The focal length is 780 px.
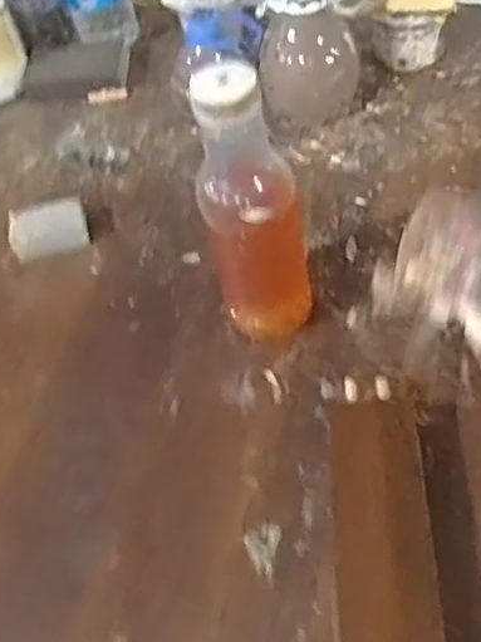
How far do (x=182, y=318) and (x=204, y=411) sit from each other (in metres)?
0.084

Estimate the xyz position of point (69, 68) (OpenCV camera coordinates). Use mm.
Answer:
(-173, -256, 791)

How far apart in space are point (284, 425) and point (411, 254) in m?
0.142

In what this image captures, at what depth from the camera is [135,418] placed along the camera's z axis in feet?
1.786

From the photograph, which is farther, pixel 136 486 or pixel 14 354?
pixel 14 354

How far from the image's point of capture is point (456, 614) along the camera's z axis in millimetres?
436

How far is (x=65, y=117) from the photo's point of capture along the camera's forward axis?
2.510 feet

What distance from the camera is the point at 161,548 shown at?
49.2 centimetres

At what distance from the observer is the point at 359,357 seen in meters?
0.551

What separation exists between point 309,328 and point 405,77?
306 mm

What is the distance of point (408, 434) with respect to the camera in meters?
0.500

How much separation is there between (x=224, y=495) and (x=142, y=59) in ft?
1.667

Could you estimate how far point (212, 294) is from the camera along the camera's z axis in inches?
23.77

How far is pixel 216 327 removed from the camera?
23.16 inches

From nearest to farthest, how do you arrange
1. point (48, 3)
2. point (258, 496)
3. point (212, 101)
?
point (212, 101)
point (258, 496)
point (48, 3)

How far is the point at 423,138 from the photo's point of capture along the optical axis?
26.78 inches

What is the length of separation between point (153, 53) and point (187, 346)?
15.36 inches

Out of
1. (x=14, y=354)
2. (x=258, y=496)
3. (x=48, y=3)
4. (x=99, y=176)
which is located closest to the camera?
(x=258, y=496)

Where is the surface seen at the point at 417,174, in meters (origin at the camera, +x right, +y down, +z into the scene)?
(0.152, -0.126, 0.657)

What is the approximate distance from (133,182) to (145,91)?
125 millimetres

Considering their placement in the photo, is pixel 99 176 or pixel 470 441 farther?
pixel 99 176

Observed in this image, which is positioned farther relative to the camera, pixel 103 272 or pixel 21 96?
pixel 21 96

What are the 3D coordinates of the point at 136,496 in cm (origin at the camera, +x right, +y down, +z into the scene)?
(-6.6, 11.2, 51.3)
